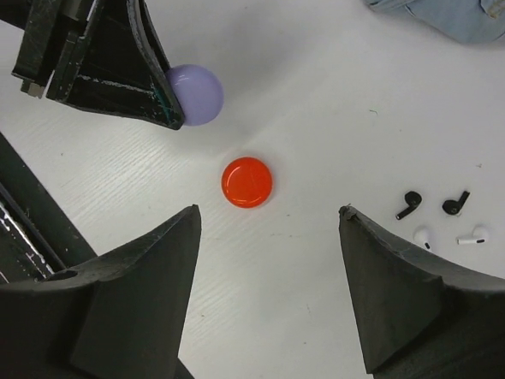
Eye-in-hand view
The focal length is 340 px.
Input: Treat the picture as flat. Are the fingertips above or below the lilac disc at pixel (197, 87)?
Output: Below.
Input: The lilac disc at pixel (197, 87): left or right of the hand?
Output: Left.
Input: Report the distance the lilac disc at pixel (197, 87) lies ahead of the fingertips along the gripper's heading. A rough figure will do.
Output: About 12 cm.
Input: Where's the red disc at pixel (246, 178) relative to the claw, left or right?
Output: Left.
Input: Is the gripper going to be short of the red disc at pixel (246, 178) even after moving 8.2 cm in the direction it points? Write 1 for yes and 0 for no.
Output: 1
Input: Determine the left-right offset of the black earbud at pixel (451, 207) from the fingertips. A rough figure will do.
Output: Right 18 cm.
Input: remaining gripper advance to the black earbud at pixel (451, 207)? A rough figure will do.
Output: About 10 cm.
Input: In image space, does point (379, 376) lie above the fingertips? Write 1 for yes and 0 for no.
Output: 0.
